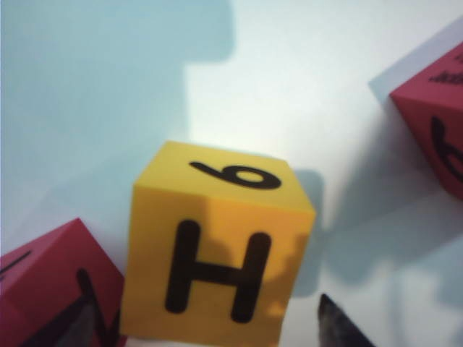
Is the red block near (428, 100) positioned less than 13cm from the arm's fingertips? Yes
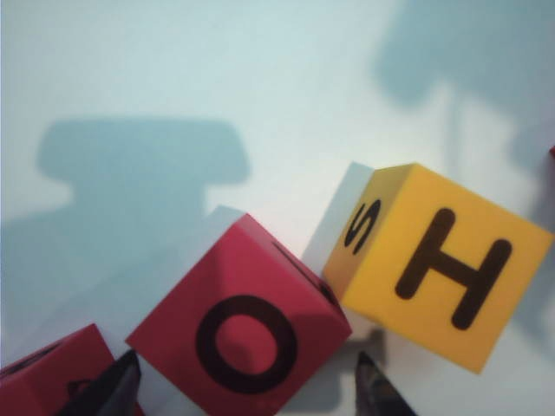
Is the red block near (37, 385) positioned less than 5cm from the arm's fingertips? No
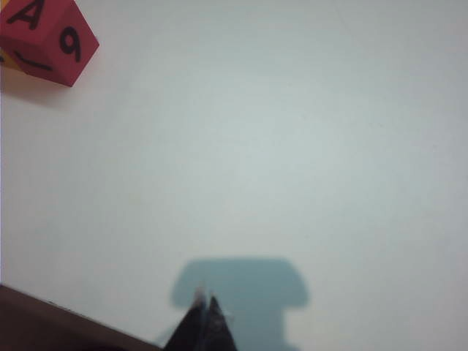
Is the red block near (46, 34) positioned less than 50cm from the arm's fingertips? Yes
